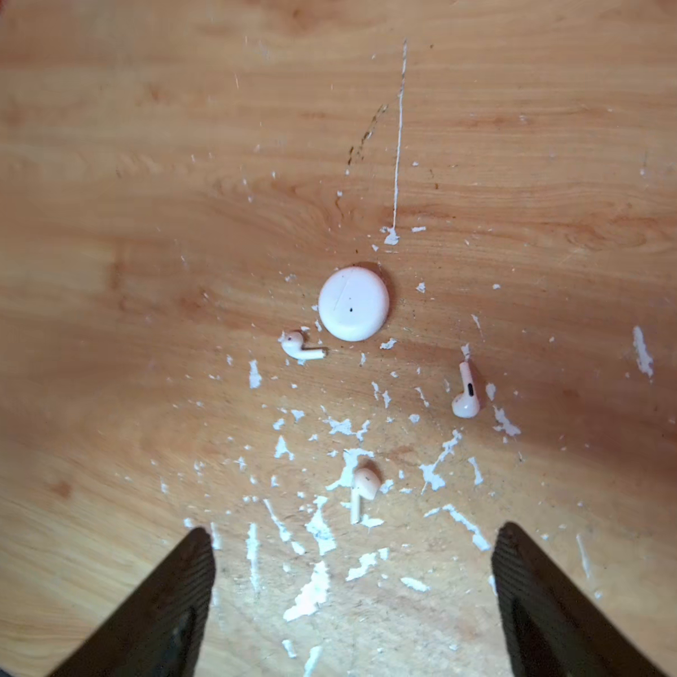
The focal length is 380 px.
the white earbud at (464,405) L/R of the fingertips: right
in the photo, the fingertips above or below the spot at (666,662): above
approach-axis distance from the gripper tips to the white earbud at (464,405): 13 centimetres
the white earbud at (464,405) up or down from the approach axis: down
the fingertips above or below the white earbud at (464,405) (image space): below
